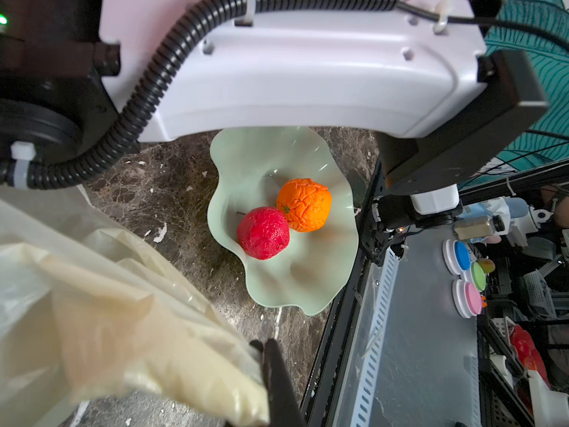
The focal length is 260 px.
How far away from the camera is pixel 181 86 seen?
0.091m

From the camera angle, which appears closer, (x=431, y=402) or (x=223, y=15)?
(x=223, y=15)

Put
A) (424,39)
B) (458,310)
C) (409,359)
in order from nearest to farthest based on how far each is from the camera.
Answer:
1. (424,39)
2. (409,359)
3. (458,310)

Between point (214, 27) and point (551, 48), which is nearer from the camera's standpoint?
point (214, 27)

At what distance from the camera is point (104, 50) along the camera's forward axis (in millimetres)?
79

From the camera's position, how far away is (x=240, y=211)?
0.311 metres

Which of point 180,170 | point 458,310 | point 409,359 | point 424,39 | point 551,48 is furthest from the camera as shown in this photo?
point 458,310

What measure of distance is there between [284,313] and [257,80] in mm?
283

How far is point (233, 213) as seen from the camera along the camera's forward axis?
0.304m

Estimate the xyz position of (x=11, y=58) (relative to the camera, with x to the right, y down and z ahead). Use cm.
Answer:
(-8.4, -4.5, 7.1)

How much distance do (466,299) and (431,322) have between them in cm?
16.5

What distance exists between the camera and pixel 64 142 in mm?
85

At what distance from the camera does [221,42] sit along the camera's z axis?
88 millimetres

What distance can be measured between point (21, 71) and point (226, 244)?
0.566 feet

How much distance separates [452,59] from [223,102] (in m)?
0.095

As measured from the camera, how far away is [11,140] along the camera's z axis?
0.076m

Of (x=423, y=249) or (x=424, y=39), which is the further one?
(x=423, y=249)

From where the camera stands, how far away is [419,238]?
2.085ft

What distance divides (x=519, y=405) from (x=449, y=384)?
337 millimetres

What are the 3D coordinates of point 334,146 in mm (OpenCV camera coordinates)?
(93, -121, 498)

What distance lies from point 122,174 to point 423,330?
1.927 feet

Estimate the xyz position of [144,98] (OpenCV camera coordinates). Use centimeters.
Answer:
(-4.7, -3.6, 8.1)

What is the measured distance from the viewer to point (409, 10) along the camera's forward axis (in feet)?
0.343
